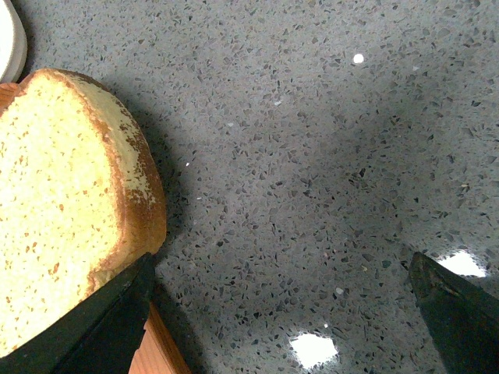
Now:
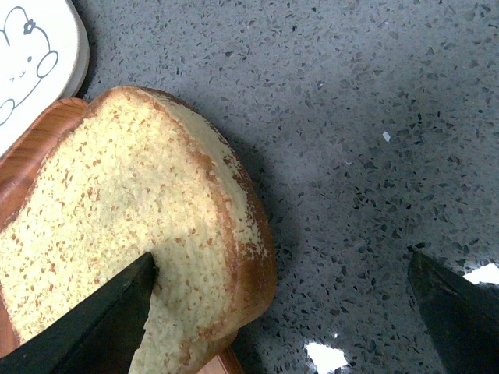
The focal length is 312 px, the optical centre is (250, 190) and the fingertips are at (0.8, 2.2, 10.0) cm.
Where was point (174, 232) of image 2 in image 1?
[81, 186]
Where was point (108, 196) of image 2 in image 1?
[34, 161]
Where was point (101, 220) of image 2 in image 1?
[29, 182]
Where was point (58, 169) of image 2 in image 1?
out of view
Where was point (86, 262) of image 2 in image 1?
[18, 219]
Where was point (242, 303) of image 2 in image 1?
[130, 236]
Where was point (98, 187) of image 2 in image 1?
[27, 154]
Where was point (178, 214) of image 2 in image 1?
[84, 171]
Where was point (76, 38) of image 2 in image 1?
[12, 31]
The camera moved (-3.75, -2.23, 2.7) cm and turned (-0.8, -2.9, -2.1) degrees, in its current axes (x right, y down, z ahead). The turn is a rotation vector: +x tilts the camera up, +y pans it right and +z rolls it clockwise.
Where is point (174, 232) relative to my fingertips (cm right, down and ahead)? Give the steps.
Match in image 1: (81, 186)
Lens distortion: small
With the camera's turn undone = (81, 186) rotated by (0.8, 2.9, 2.1) degrees = (101, 176)
Parallax in x = 101 - 174 = -73 px
Pixels from centre = 101 - 250 = -149 px
Depth = (focal length * move right - pixels from centre * move ahead) / parallax = (312 * (-3.75) - (-149) * 2.7) / (-73) = (-1170 - (-402.3)) / (-73) = -767.7 / (-73) = 10.5 cm
Right of the camera = (x - centre x) * depth / focal length = (174 - 250) * 10.5 / 312 = -2.6 cm
Down from the camera = (y - centre y) * depth / focal length = (232 - 190) * 10.5 / 312 = 1.4 cm
From the fingertips = (right, down, depth) - fingertips = (-2.6, 1.4, 10.5) - (0.8, 2.2, 10.0) = (-3.4, -0.8, 0.5) cm
If I closed now, would that point be between the fingertips? maybe
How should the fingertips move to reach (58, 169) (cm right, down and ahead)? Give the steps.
Match in image 1: out of view, so can't triangulate
Estimated depth: about 12.7 cm
Right of the camera = (x - centre x) * depth / focal length = (58 - 250) * 12.7 / 312 = -7.8 cm
Down from the camera = (y - centre y) * depth / focal length = (169 - 190) * 12.7 / 312 = -0.9 cm
From the fingertips = (right, down, depth) - fingertips = (-7.8, -0.9, 12.7) - (0.8, 2.2, 10.0) = (-8.6, -3.1, 2.7) cm
If I closed now, would that point be between the fingertips? no
